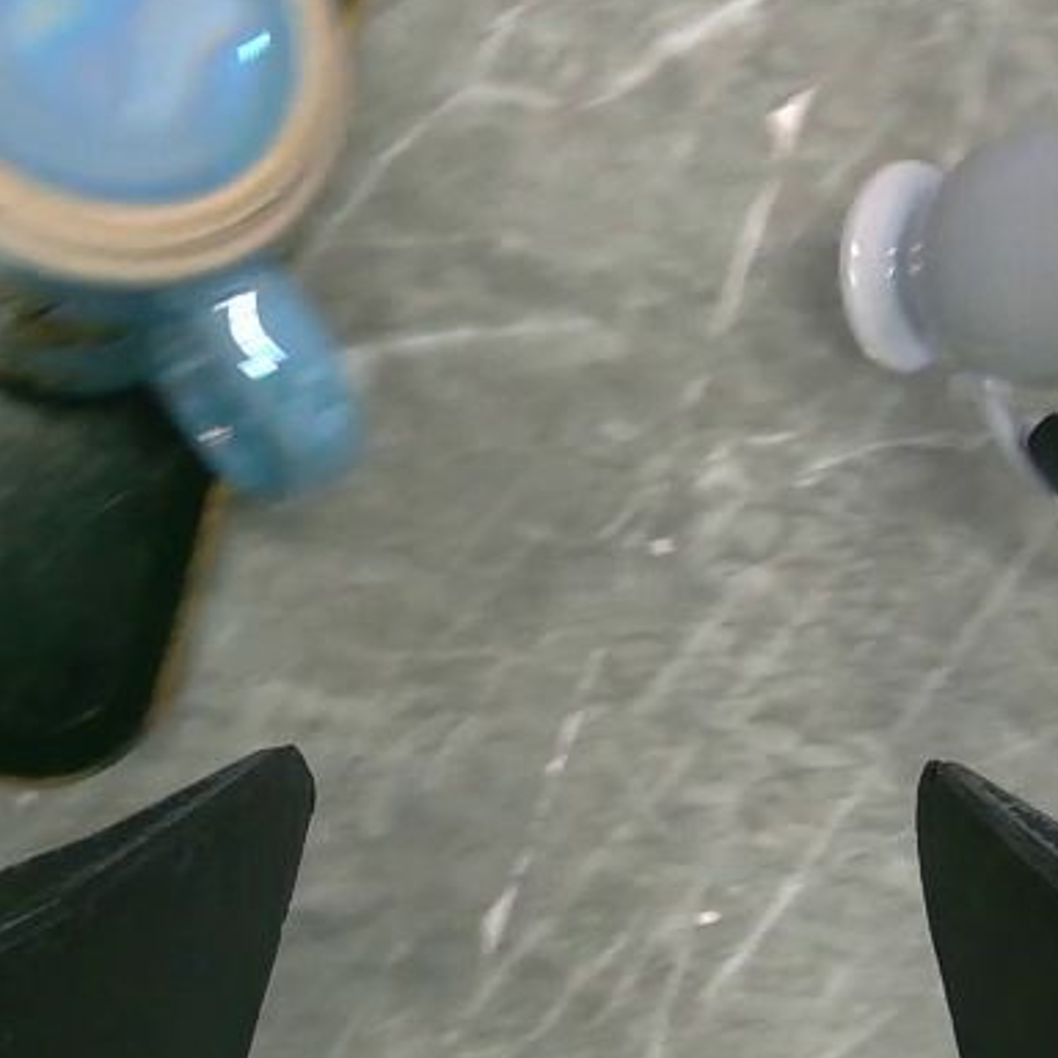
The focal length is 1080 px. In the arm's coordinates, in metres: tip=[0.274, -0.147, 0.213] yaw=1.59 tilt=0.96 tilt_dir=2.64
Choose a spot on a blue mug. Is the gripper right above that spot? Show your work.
Blue mug: pixel (78, 150)
Where the gripper would land: (239, 657)
Error right in the picture ~ -0.054 m
Error up in the picture ~ 0.094 m
Picture right, in the arm's axes = (cos(yaw), sin(yaw)) = (cos(1.59), sin(1.59)) = (-0.019, 1.000)
Picture up, in the arm's axes = (-sin(yaw), cos(yaw)) = (-1.000, -0.019)
Move = error right * picture right + error up * picture up = -0.054 * (-0.019, 1.000) + 0.094 * (-1.000, -0.019) = (-0.093, -0.056) m
Target = tip + move = (0.274, -0.147) + (-0.093, -0.056) = (0.181, -0.203) m
Length of the move = sqrt((-0.093)**2 + (-0.056)**2) = 0.109 m
Lined up (within 0.02 m)? 0.109 >= 0.02, so no
